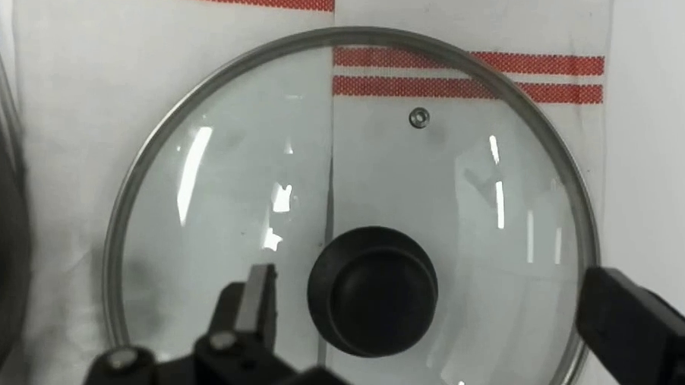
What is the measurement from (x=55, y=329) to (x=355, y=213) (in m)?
0.157

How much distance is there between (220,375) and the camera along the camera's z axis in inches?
4.06

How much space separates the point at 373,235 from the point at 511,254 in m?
0.088

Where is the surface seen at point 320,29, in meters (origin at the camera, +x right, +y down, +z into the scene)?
(-0.011, -0.078, 0.273)

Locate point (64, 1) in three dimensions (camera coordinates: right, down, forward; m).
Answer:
(-0.129, -0.088, 0.260)

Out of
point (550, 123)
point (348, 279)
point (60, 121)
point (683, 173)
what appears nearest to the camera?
point (348, 279)

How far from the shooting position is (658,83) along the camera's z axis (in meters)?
0.309

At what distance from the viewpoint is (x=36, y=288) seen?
25.9cm

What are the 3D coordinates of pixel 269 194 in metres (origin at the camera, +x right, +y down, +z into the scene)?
(-0.037, 0.001, 0.276)

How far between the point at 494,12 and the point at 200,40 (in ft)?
0.482

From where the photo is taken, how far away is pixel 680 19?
30.9cm

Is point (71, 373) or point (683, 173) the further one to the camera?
point (683, 173)

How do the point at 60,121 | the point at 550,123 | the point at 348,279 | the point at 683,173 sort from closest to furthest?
the point at 348,279, the point at 60,121, the point at 550,123, the point at 683,173

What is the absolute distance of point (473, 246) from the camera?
29.2cm

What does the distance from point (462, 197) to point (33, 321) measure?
220 mm

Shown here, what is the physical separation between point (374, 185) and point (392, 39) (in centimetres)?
7.3

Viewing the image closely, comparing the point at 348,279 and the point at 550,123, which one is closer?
the point at 348,279

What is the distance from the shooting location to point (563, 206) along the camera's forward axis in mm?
299

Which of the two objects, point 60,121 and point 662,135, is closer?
point 60,121

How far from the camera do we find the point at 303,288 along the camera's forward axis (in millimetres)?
279

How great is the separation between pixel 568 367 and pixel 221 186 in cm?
20.6

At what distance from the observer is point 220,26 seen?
0.271m

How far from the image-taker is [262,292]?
5.31 inches
